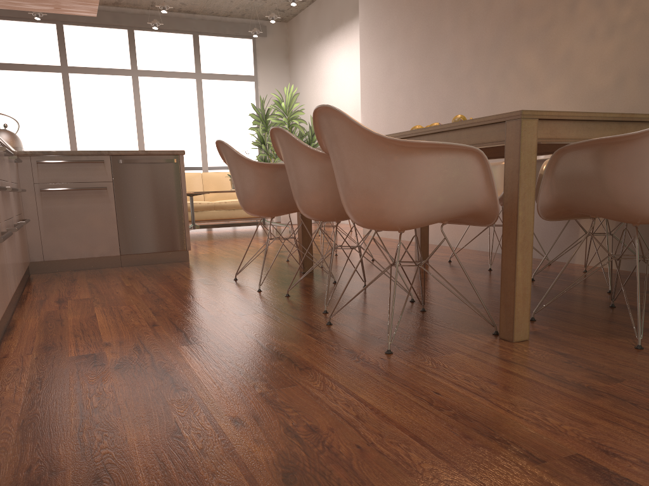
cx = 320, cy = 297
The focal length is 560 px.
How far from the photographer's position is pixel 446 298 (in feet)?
9.34

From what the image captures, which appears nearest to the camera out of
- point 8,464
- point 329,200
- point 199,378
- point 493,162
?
point 8,464

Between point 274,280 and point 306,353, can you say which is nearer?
point 306,353

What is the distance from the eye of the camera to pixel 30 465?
1.23 m

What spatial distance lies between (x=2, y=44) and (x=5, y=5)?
7.94ft

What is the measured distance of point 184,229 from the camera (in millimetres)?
4592

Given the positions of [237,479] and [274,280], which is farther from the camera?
[274,280]

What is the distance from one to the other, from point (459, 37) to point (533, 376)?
389cm

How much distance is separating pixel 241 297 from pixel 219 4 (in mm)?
7341

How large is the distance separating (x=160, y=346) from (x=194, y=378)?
0.43 meters

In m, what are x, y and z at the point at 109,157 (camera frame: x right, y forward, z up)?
(-1.61, 4.27, 1.07)

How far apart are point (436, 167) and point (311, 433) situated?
1.03m

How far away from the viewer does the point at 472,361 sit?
6.05ft

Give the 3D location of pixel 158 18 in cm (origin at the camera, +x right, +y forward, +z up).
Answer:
(-257, 887, 443)

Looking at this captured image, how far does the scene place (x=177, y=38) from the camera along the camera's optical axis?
9.07 m

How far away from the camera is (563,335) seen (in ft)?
6.90

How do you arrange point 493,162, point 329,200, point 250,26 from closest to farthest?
point 329,200 < point 493,162 < point 250,26

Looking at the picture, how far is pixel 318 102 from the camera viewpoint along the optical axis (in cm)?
897

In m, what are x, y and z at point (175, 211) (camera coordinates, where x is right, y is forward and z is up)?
(-1.18, 4.53, 0.70)

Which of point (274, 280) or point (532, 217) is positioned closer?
point (532, 217)

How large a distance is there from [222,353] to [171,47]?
8.49 meters

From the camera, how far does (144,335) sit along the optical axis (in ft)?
7.59

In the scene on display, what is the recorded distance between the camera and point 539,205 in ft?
7.21
